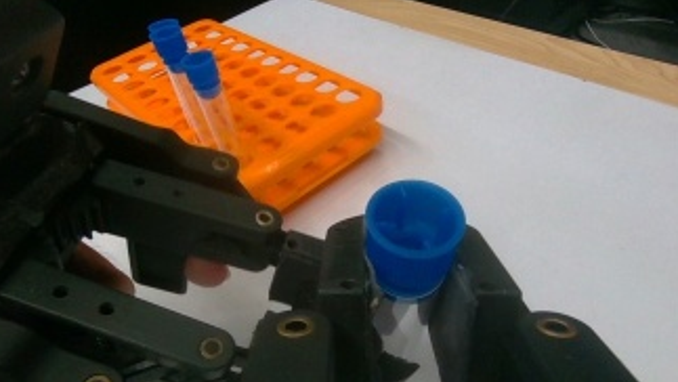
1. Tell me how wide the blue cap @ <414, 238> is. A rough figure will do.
approximately 17 millimeters
